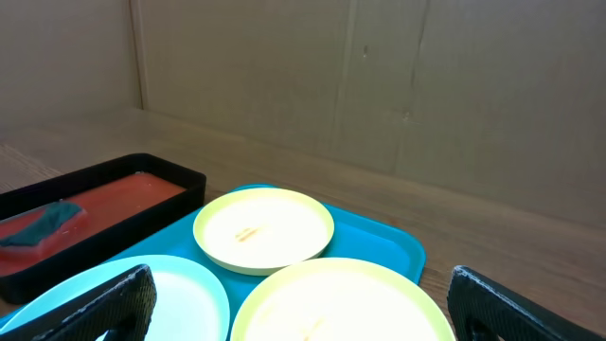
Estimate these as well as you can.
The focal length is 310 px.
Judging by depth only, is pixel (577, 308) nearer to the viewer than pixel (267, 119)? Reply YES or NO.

YES

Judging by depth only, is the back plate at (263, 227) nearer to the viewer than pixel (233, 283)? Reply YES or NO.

NO

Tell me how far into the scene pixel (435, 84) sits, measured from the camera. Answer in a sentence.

It's 53.5 cm away.

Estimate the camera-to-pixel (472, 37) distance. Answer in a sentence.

That's 48.6 cm.

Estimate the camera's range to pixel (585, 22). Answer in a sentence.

It's 41.7 cm away.

